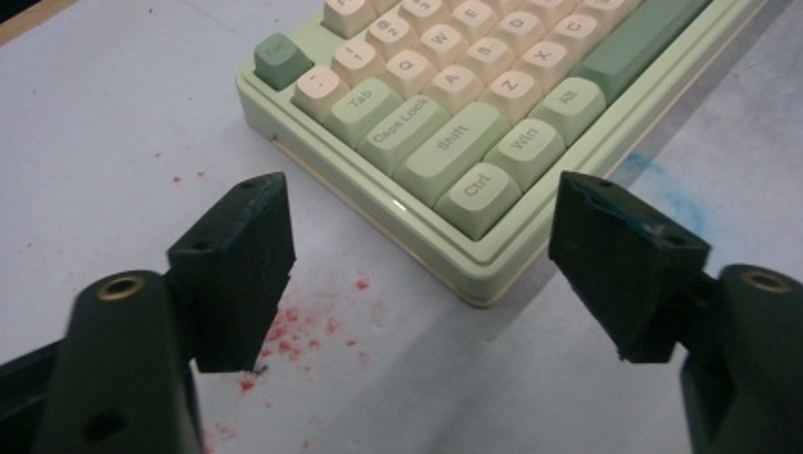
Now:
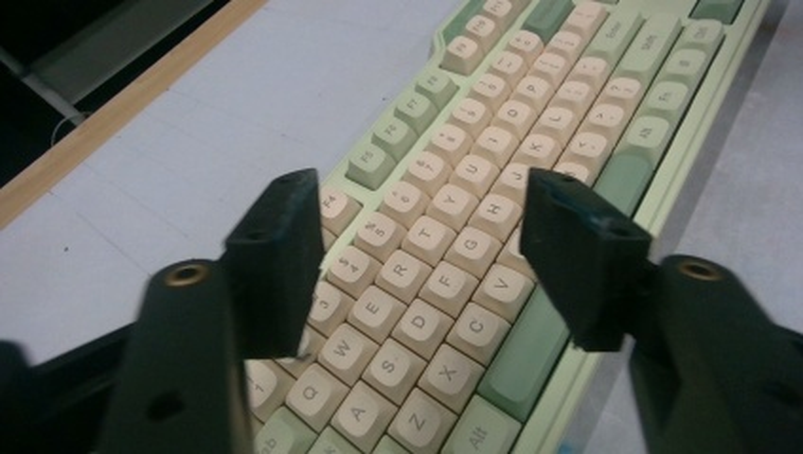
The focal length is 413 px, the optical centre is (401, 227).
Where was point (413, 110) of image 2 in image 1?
out of view
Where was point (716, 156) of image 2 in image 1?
out of view
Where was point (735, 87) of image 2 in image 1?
out of view
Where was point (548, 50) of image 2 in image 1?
out of view
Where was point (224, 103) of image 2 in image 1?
out of view
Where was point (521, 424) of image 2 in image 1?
[607, 104]
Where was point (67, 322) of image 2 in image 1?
[151, 61]
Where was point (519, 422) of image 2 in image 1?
[606, 102]
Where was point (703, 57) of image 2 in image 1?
out of view
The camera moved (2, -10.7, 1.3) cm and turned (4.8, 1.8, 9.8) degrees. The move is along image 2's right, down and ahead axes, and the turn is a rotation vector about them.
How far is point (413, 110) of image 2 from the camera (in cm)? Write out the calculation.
In image 1: out of view, so can't triangulate
Estimated depth ≈ 20.4 cm
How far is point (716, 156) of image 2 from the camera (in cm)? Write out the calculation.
In image 1: out of view, so can't triangulate
Estimated depth ≈ 19.3 cm
